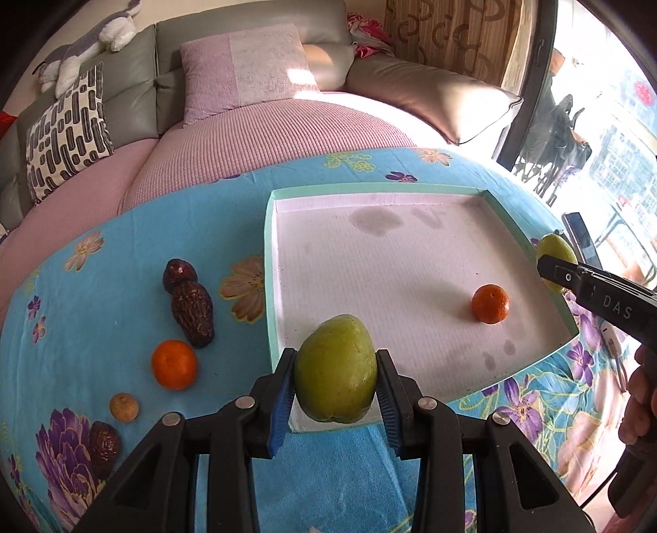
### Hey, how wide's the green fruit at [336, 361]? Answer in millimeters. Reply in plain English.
Approximately 35 millimeters.

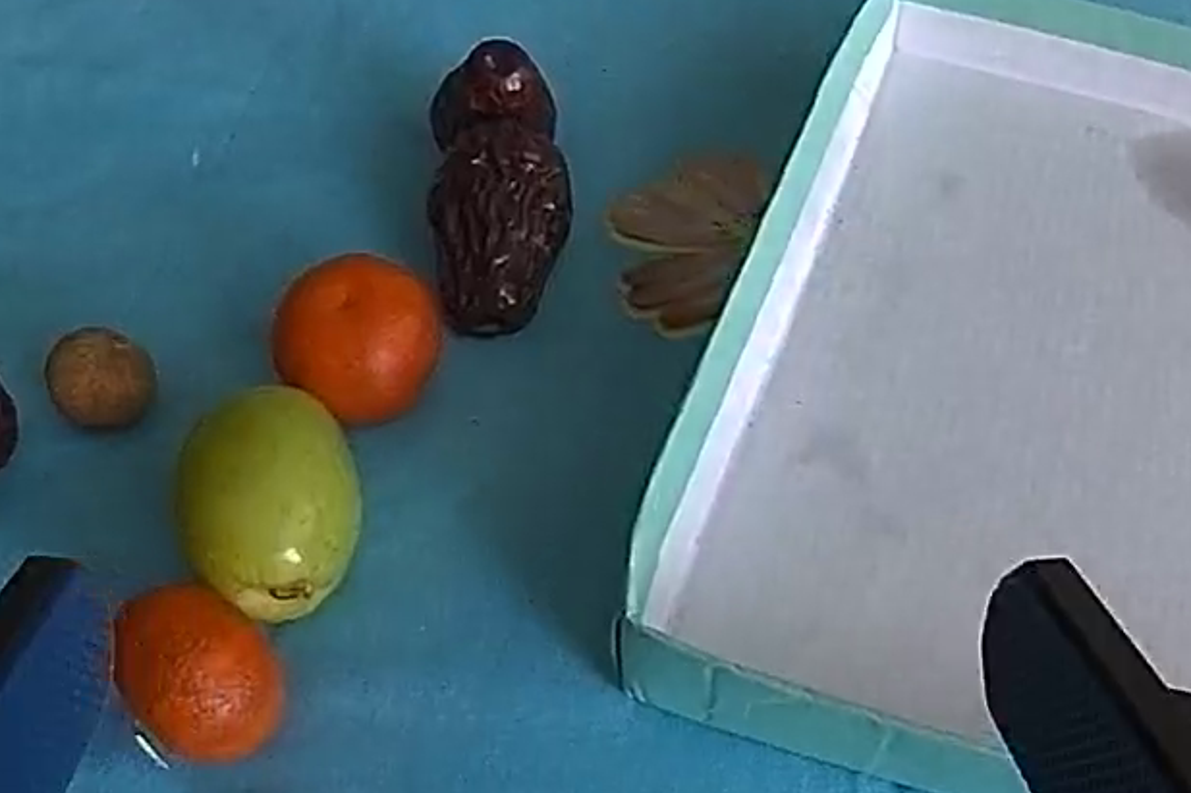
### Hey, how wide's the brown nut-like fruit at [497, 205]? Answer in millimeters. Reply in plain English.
Approximately 34 millimeters.

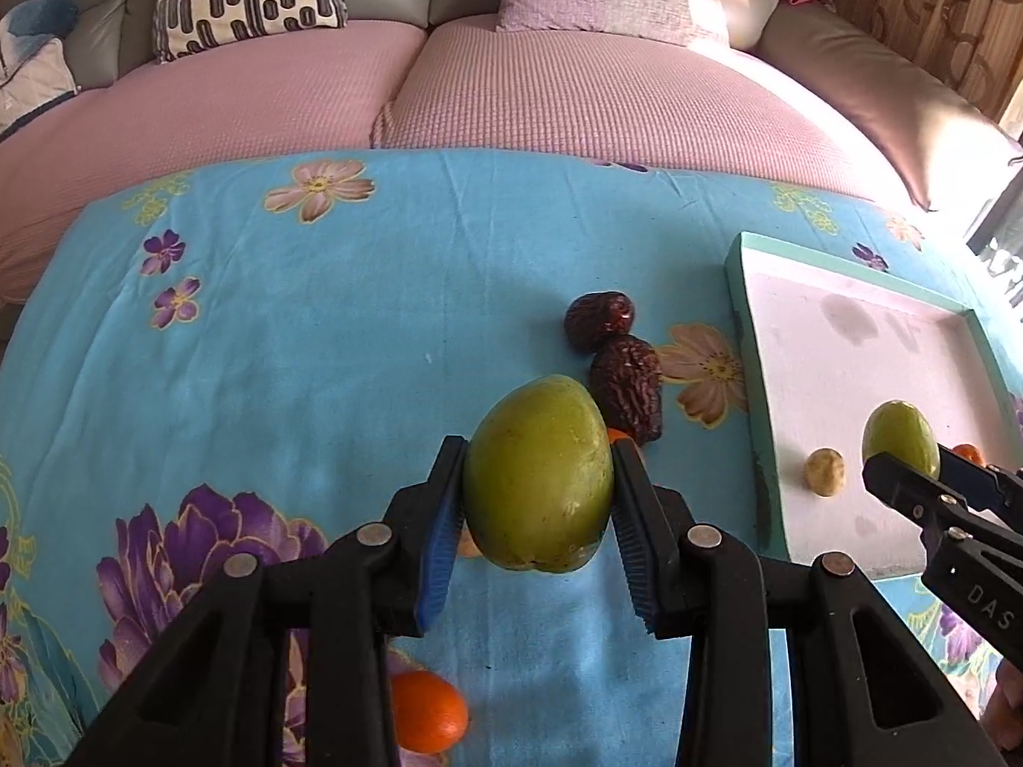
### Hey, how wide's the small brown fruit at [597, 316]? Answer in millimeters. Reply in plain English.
Approximately 26 millimeters.

